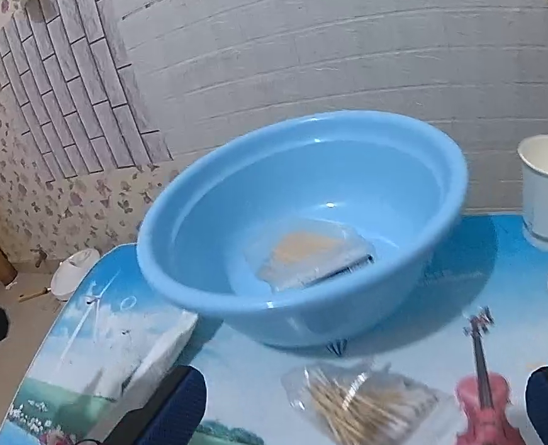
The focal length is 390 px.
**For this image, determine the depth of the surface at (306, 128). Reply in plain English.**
The estimated depth of the surface at (306, 128) from the camera is 39.0cm.

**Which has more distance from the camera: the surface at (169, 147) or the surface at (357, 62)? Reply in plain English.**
Measured from the camera, the farther of the surface at (357, 62) and the surface at (169, 147) is the surface at (169, 147).

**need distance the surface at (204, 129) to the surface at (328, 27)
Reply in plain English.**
The vector from the surface at (204, 129) to the surface at (328, 27) has a length of 39.2cm.

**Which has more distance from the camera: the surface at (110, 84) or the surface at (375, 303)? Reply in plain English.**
Depth comparison of the surface at (375, 303) and the surface at (110, 84): the farther is the surface at (110, 84).

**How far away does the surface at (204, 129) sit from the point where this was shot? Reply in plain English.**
The distance from the camera to the surface at (204, 129) is 91.9cm.

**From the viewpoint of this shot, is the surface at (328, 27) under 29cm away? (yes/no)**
No.

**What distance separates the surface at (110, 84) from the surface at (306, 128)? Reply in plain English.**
As the crow flies, the surface at (110, 84) to the surface at (306, 128) is 76.4cm.

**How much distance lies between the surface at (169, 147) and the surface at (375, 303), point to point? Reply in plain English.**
As the crow flies, the surface at (169, 147) to the surface at (375, 303) is 86.8cm.

